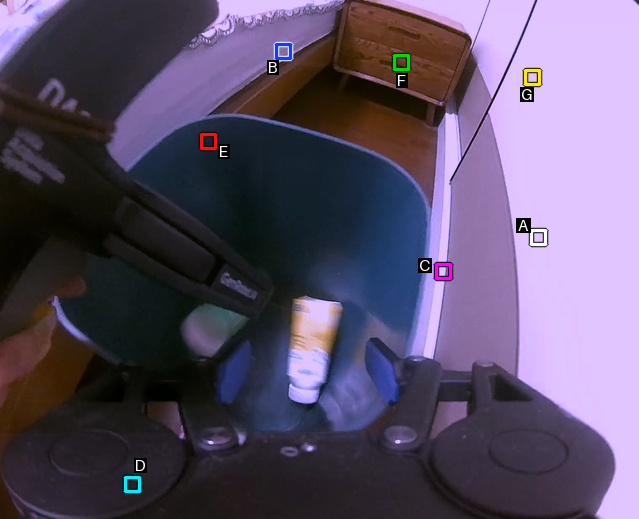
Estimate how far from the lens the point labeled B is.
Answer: 72.5 cm
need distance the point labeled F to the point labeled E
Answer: 112.4 cm
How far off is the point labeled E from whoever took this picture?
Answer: 26.4 cm
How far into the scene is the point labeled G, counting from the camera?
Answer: 40.6 cm
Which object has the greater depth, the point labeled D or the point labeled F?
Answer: the point labeled F
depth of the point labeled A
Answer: 32.2 cm
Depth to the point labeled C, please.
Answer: 65.3 cm
